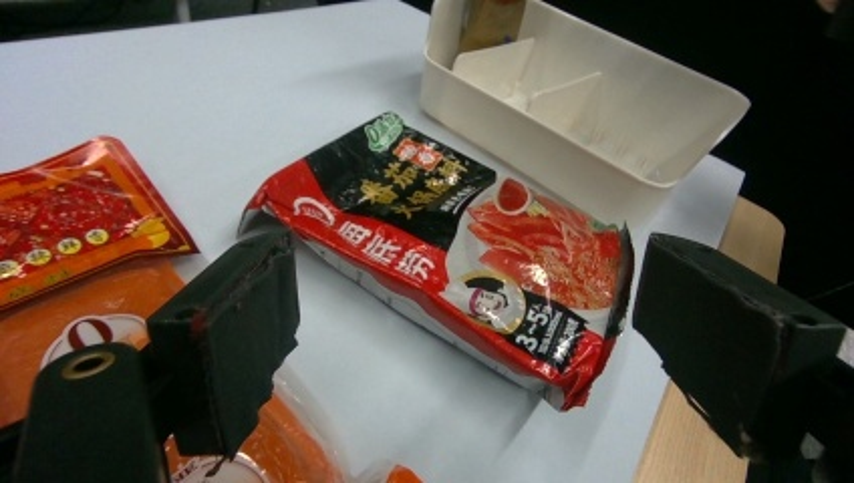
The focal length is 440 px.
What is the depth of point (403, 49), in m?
0.494
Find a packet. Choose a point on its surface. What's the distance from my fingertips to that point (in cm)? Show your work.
Where the fingertips would meet: at (464, 271), depth ≈ 11.4 cm
Packet: at (484, 258), depth ≈ 23.0 cm
Ahead = object depth − fingertip depth = 23.0 − 11.4 = 11.6 cm
Right of the fingertips ≈ 2.0 cm
Down from the fingertips ≈ 0.1 cm
Straight-line distance = √(ahead² + right² + down²) = √(11.6² + 2.0² + 0.1²) = 11.8 cm
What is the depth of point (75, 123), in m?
0.282
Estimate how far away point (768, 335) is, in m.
0.065
